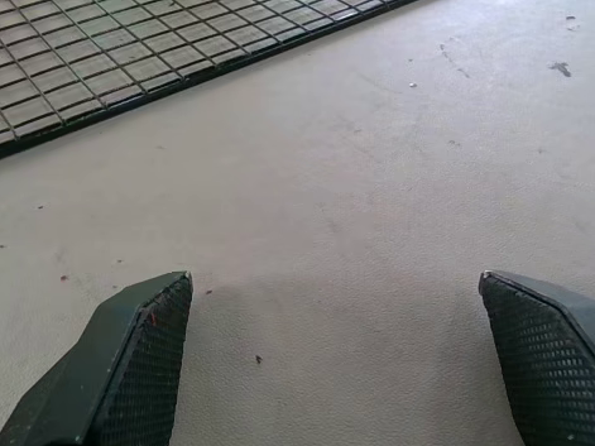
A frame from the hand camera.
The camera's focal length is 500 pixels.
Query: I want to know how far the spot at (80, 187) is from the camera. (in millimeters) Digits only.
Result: 134
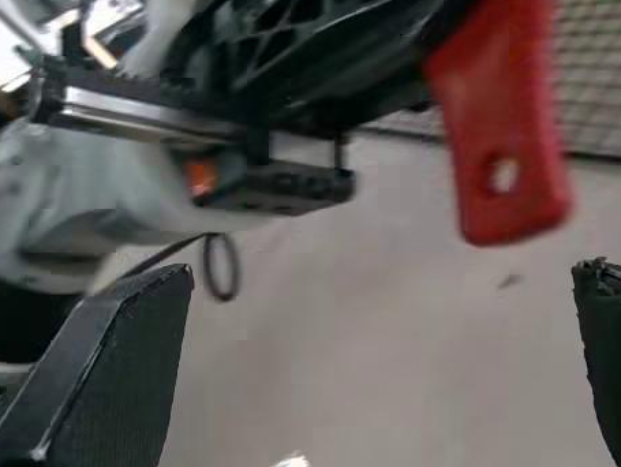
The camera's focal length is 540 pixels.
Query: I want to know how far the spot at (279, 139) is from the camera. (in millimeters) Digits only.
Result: 126
